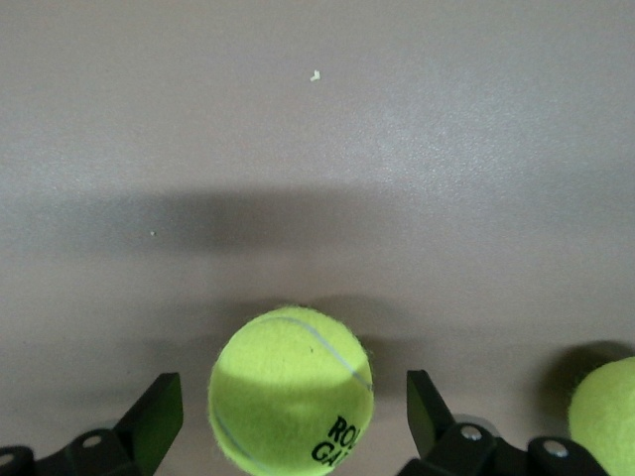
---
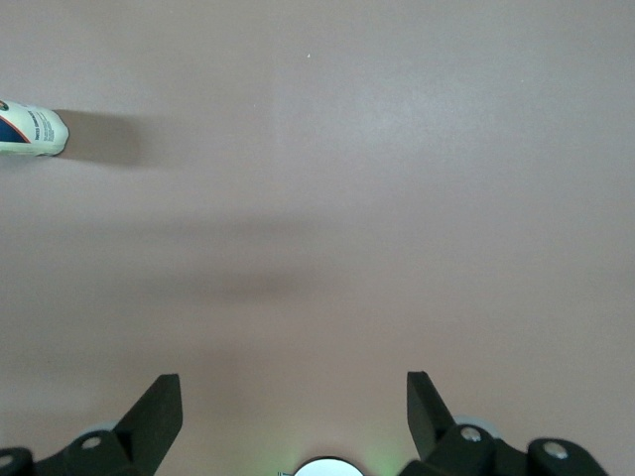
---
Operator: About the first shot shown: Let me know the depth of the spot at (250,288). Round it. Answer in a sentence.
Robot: Measured from the camera, the spot at (250,288) is 0.19 m away.
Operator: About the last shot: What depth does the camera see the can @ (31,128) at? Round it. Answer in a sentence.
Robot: The can @ (31,128) sits 0.52 m from the camera.
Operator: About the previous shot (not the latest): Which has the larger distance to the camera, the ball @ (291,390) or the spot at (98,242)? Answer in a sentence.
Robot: Checking the ball @ (291,390) against the spot at (98,242), the farther from the camera turns out to be the spot at (98,242).
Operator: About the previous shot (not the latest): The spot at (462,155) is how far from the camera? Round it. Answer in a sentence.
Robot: The camera sees the spot at (462,155) at a depth of 0.17 m.
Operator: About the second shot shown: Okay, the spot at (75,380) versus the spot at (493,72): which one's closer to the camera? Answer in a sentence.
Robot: For the spot at (75,380) versus the spot at (493,72), closer to the camera is the spot at (493,72).
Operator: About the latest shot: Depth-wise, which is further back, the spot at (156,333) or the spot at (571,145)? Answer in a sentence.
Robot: Of the spot at (156,333) and the spot at (571,145), the one farther from the camera is the spot at (156,333).
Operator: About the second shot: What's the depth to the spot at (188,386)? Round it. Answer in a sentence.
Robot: The camera's distance to the spot at (188,386) comes out to 0.67 m.
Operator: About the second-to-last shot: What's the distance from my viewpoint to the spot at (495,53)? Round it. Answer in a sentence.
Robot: Seen from the camera, the spot at (495,53) lies at a depth of 0.17 m.
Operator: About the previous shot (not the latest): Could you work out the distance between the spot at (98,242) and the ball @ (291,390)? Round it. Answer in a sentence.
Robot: The ball @ (291,390) lies at a distance from the spot at (98,242) of about 0.12 m.
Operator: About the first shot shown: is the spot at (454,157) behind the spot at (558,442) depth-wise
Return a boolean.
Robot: true
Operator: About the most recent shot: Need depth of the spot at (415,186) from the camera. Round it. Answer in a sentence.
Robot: The z-distance from the camera to the spot at (415,186) is 0.59 m.
